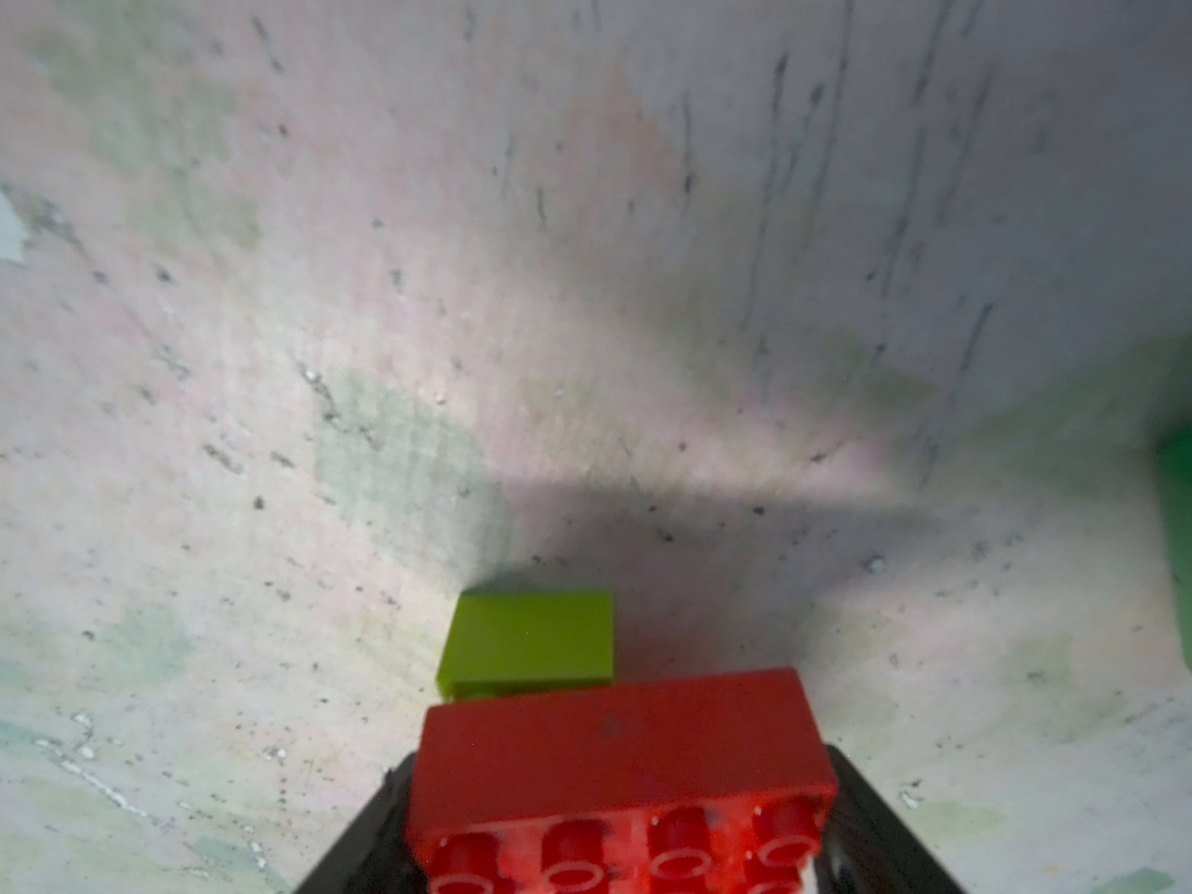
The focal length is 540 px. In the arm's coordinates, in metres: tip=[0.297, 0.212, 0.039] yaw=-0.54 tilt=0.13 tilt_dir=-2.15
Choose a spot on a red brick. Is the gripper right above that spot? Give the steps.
Red brick: pixel (623, 739)
Where the gripper would land: (612, 770)
Gap right in the picture ~ 0.001 m
Gap up in the picture ~ 0.019 m
Picture right, in the arm's axes = (cos(yaw), sin(yaw)) = (cos(-0.54), sin(-0.54)) = (0.858, -0.514)
Picture up, in the arm's axes = (-sin(yaw), cos(yaw)) = (0.514, 0.858)
Move = gap right * picture right + gap up * picture up = 0.001 * (0.858, -0.514) + 0.019 * (0.514, 0.858) = (0.011, 0.016) m
Goal = tip + move = (0.297, 0.212) + (0.011, 0.016) = (0.308, 0.228) m
Length of the move = sqrt(0.011**2 + 0.016**2) = 0.019 m
Lined up (within 0.02 m)? 0.019 < 0.02, so yes
